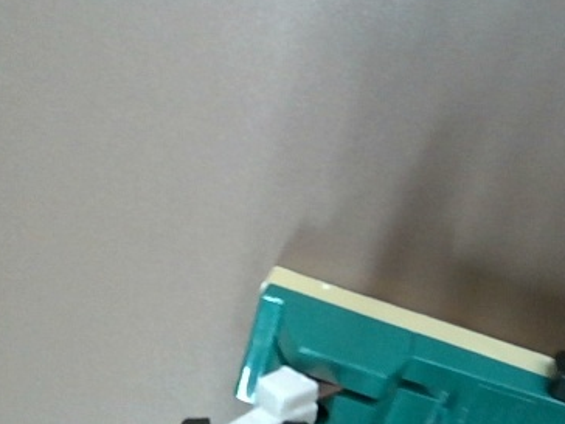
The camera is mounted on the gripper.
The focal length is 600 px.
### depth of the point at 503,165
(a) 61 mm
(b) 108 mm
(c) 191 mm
c

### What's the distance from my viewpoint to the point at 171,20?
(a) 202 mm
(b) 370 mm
a

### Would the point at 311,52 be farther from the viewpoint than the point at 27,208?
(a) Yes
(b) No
b

